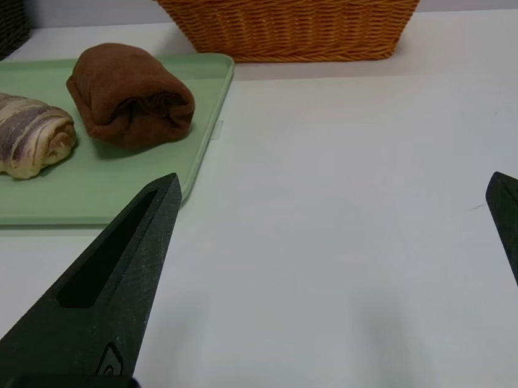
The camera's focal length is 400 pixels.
Operator: Is the width of the brown towel seen at (133, 100) above 6 cm?
A) No B) Yes
Robot: B
